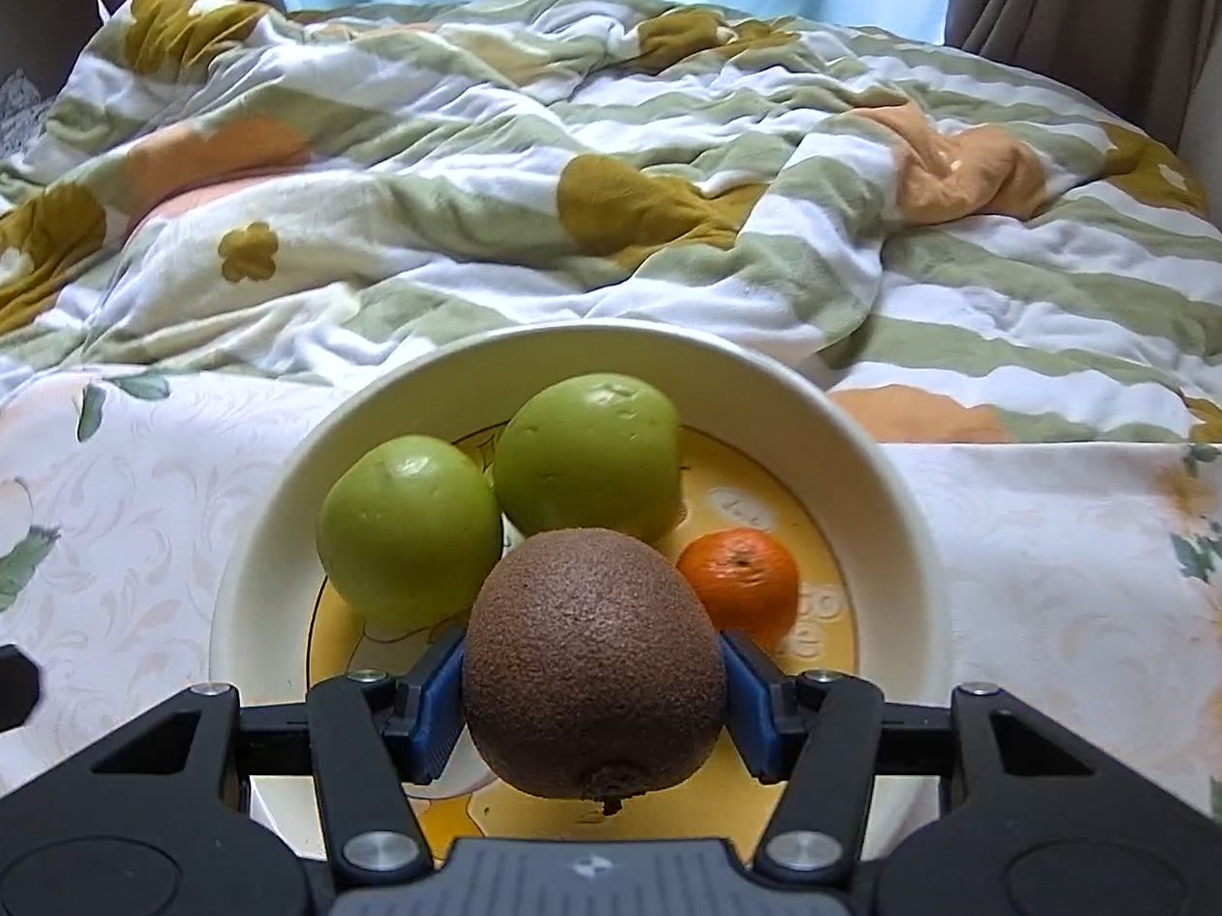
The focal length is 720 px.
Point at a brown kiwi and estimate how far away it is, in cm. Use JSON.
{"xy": [592, 673], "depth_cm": 10.5}
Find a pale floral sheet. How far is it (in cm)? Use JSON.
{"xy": [1160, 595], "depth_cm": 19.1}
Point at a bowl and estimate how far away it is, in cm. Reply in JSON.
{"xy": [770, 456], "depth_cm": 22.1}
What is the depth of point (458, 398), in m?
0.23
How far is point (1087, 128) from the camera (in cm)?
67.3
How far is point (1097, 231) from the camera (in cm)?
57.2
